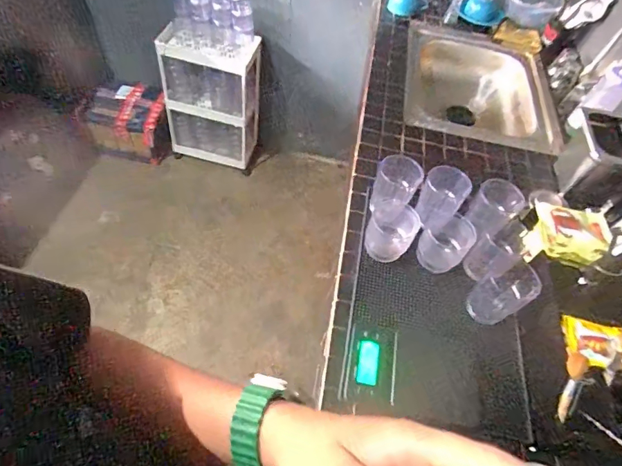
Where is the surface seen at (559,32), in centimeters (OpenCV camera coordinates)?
(76.9, -62.0, 133.0)

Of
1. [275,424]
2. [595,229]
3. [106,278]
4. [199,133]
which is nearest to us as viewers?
[275,424]

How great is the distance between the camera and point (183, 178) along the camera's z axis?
207.8 cm

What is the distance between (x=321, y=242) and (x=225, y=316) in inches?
19.89

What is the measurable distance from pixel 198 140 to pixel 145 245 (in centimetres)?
55.6

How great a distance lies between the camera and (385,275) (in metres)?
0.805

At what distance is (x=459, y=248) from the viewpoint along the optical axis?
0.790 meters

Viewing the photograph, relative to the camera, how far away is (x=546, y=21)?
1412 millimetres

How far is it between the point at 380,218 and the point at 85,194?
5.492ft

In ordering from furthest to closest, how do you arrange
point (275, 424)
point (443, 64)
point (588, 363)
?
point (443, 64)
point (588, 363)
point (275, 424)

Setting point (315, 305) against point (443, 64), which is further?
point (315, 305)

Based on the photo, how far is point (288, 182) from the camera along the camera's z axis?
2.094m

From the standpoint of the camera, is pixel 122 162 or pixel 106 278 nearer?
pixel 106 278

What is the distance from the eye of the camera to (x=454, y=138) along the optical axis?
1066 millimetres

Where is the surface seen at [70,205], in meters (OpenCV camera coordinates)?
(-1.106, -0.126, 1.979)

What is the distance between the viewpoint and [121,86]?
2.098m

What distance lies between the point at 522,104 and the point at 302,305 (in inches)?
41.52

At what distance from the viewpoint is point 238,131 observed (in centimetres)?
195.3

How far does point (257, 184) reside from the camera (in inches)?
82.26

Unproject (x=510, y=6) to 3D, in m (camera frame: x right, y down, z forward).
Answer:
(0.664, -0.755, 1.429)

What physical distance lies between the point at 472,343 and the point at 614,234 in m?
0.303

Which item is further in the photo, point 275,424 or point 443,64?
point 443,64

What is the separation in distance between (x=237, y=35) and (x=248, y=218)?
76.5 cm
